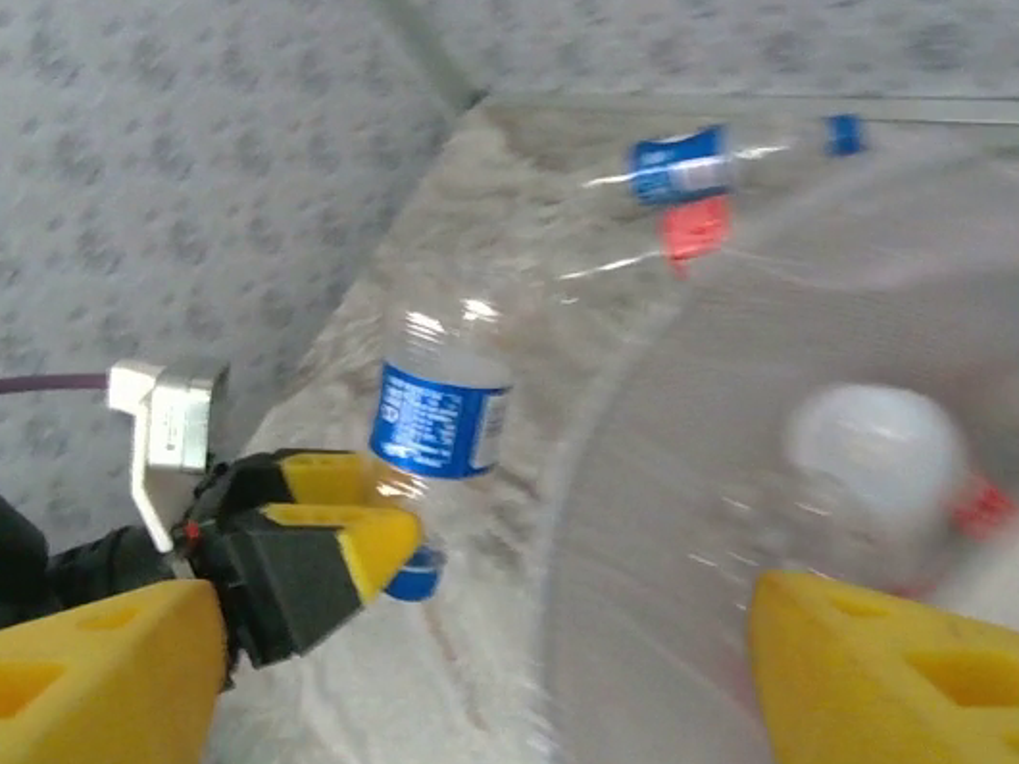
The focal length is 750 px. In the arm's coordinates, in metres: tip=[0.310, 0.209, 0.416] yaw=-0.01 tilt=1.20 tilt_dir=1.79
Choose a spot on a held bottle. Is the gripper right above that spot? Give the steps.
Held bottle: pixel (443, 414)
Where the gripper would land: below the picture
Gap right in the picture: about -0.096 m
Gap up in the picture: about 0.136 m
Picture right, in the arm's axes = (cos(yaw), sin(yaw)) = (cos(-0.01), sin(-0.01)) = (1.000, -0.010)
Picture up, in the arm's axes = (-sin(yaw), cos(yaw)) = (0.010, 1.000)
Move = gap right * picture right + gap up * picture up = -0.096 * (1.000, -0.010) + 0.136 * (0.010, 1.000) = (-0.095, 0.137) m
New position = tip + move = (0.310, 0.209) + (-0.095, 0.137) = (0.215, 0.346) m
Distance to move = sqrt((-0.095)^2 + 0.137^2) = 0.167 m
Lined up (within 0.02 m)? 0.167 >= 0.02, so no
